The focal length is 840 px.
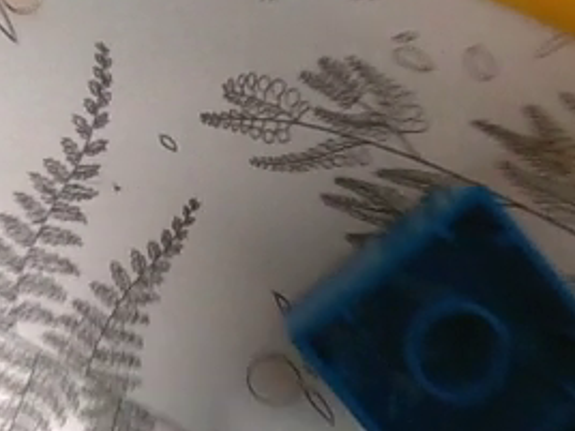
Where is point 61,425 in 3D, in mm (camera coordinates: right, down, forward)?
(-36, 34, 131)

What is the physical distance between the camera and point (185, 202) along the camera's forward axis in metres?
0.131

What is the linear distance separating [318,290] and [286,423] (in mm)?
23

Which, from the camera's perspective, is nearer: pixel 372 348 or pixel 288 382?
pixel 372 348

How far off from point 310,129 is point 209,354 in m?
0.039

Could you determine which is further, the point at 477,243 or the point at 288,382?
the point at 288,382

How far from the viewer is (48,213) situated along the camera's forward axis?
0.129 metres

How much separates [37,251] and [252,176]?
0.036 m

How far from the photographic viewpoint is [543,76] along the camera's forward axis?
135mm

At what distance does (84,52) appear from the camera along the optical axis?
12.9 centimetres

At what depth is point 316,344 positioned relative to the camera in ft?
0.367

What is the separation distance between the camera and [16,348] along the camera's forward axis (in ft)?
0.426

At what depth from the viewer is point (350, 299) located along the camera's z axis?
0.112 meters

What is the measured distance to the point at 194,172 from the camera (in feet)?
0.430

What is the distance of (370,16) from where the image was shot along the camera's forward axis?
0.434ft

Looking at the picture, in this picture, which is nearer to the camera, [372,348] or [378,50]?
[372,348]

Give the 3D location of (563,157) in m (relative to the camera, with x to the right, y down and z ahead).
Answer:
(0.041, -0.009, 0.136)

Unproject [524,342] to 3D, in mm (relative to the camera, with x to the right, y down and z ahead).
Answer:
(30, 16, 114)

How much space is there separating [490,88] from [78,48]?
6.4 cm

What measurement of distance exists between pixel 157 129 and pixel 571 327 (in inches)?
2.55

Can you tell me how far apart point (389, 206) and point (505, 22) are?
0.108ft
